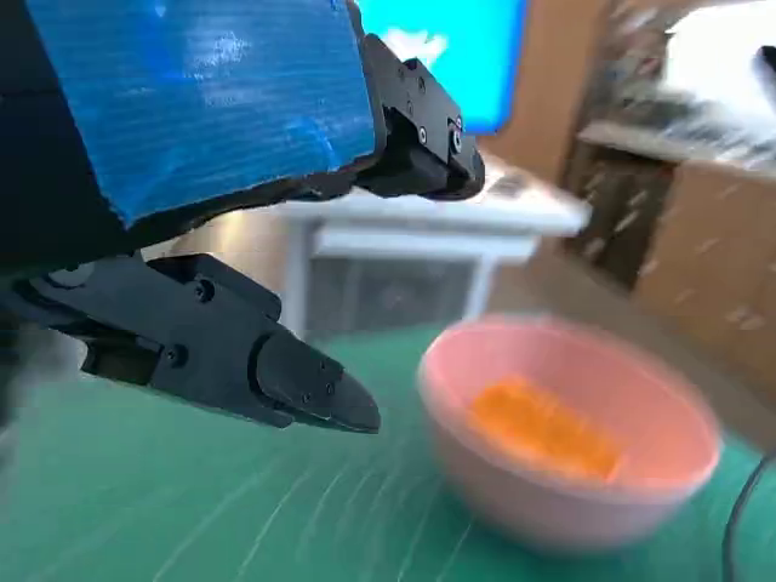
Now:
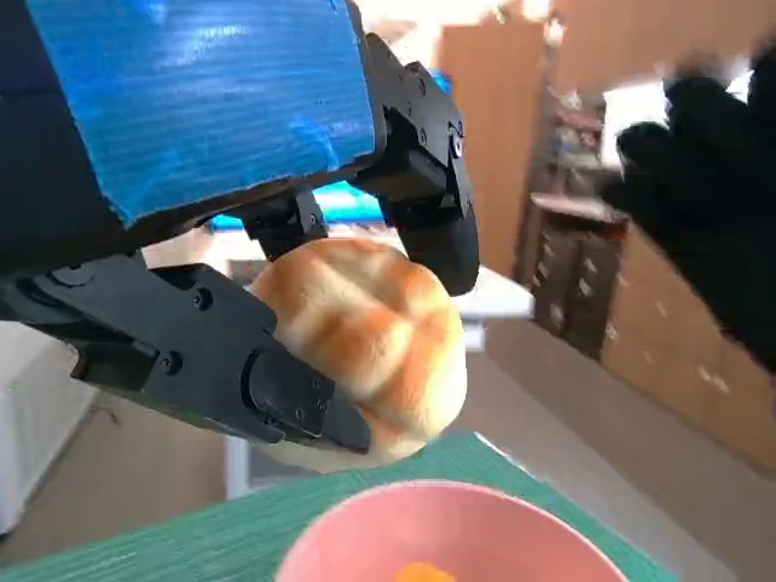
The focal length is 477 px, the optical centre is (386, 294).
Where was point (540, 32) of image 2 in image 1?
out of view
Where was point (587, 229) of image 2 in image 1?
[636, 164]
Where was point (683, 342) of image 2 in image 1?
[719, 282]
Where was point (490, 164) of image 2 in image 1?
[541, 89]
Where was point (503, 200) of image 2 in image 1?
[551, 129]
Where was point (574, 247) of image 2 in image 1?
[619, 182]
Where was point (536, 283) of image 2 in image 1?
hidden
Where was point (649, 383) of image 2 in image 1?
[678, 320]
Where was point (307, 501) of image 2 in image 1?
[402, 351]
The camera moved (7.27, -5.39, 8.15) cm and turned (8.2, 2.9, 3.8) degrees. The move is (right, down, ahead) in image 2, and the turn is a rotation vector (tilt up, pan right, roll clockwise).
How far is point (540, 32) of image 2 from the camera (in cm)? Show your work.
In image 1: out of view, so can't triangulate
Depth by eye ≈ 285.1 cm
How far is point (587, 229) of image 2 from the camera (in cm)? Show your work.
In image 1: (636, 164)
Lens distortion: small
Without the rotation = (636, 164) rotated by (-8.2, -2.9, -3.8) degrees = (593, 223)
Parallax in x = 593 - 587 = 6 px, too small to triangulate
Depth by eye ≈ 275.1 cm
